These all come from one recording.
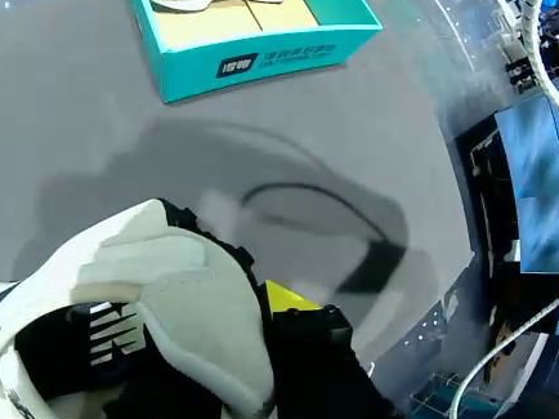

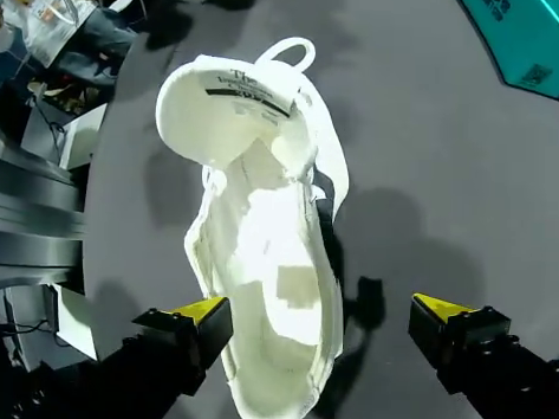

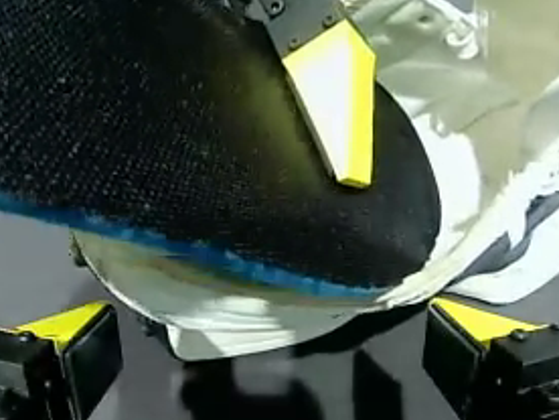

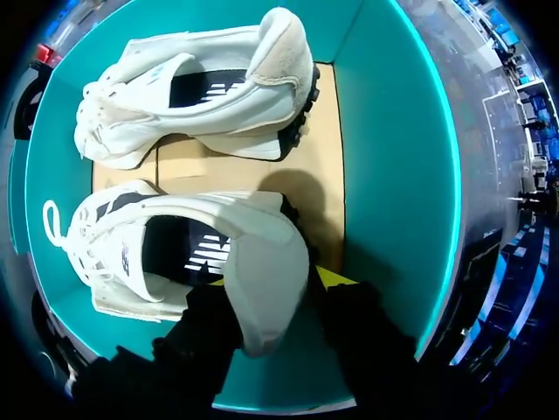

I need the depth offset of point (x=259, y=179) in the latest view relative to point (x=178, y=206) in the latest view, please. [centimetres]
The additional distance from the camera to point (x=259, y=179) in the latest view, beyond point (x=178, y=206) in the latest view, is 9.6 centimeters.
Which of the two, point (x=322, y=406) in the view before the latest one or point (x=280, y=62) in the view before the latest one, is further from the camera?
Out of point (x=322, y=406) in the view before the latest one and point (x=280, y=62) in the view before the latest one, the one further from the camera is point (x=322, y=406) in the view before the latest one.
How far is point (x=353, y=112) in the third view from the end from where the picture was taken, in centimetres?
The depth of point (x=353, y=112) in the third view from the end is 23.7 centimeters.
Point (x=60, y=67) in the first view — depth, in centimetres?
The distance from the camera to point (x=60, y=67) in the first view is 29.5 centimeters.
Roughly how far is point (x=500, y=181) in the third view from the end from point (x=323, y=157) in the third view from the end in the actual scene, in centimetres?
The Euclidean distance from point (x=500, y=181) in the third view from the end to point (x=323, y=157) in the third view from the end measures 19.9 centimeters.
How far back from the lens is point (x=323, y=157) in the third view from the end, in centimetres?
Seen from the camera, point (x=323, y=157) in the third view from the end lies at a depth of 22.8 centimeters.
